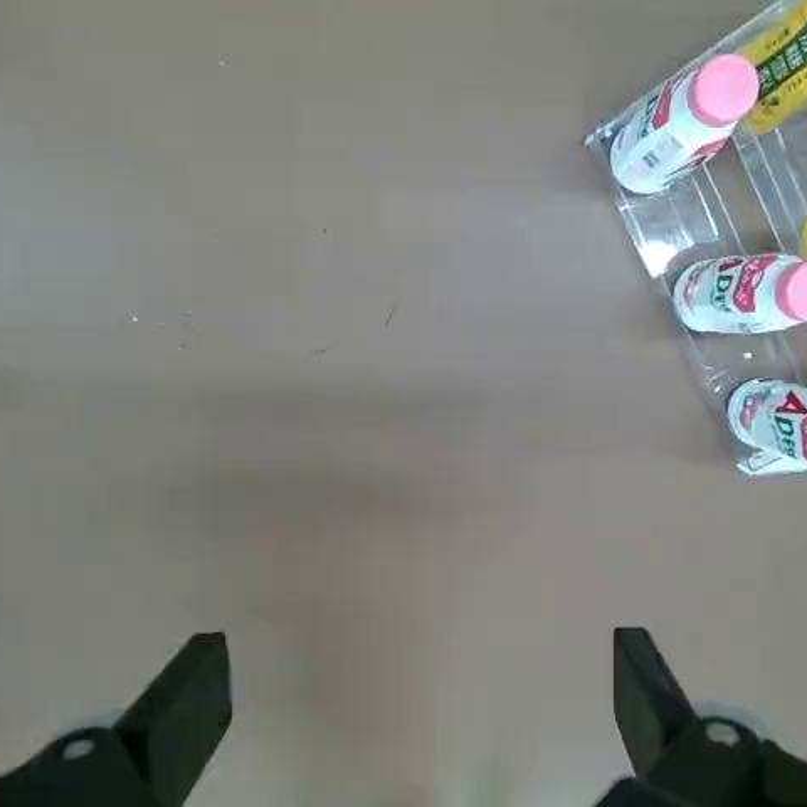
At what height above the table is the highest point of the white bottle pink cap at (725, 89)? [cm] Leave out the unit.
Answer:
20.0
